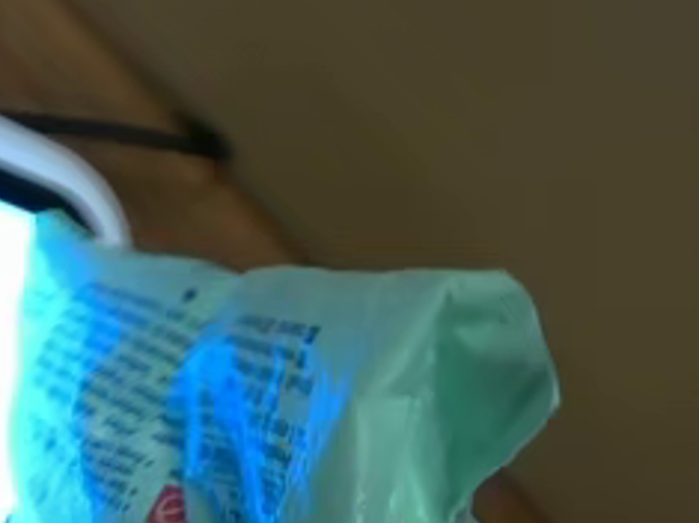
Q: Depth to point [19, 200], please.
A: 0.168 m
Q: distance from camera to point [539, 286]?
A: 0.320 m
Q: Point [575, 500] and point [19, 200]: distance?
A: 0.322 m
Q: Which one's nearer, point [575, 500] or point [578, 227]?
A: Point [578, 227]
